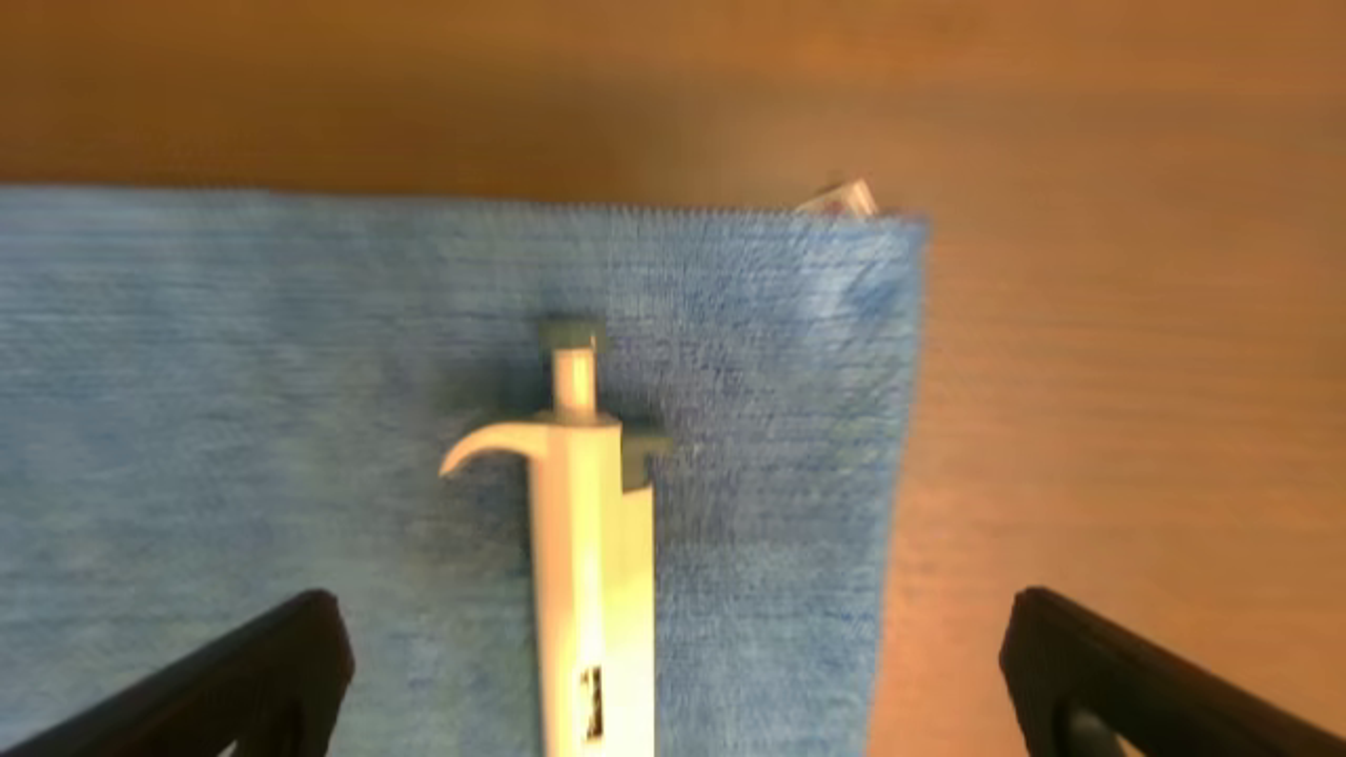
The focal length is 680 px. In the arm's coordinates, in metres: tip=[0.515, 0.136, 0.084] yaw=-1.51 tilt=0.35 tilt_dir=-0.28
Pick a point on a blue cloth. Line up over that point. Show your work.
Blue cloth: pixel (251, 379)
Where the gripper would land: (642, 484)
Offset right in the picture ≈ -0.100 m
Offset up in the picture ≈ 0.025 m
Picture right, in the arm's axes = (cos(yaw), sin(yaw)) = (cos(-1.51), sin(-1.51)) = (0.061, -0.998)
Picture up, in the arm's axes = (-sin(yaw), cos(yaw)) = (0.998, 0.061)
Move = offset right × picture right + offset up × picture up = -0.100 × (0.061, -0.998) + 0.025 × (0.998, 0.061) = (0.019, 0.101) m
New position = tip + move = (0.515, 0.136) + (0.019, 0.101) = (0.534, 0.237) m
Length of the move = √(0.019² + 0.101²) = 0.103 m
Lined up before the move (within 0.02 m)? 0.103 ≥ 0.02, so no
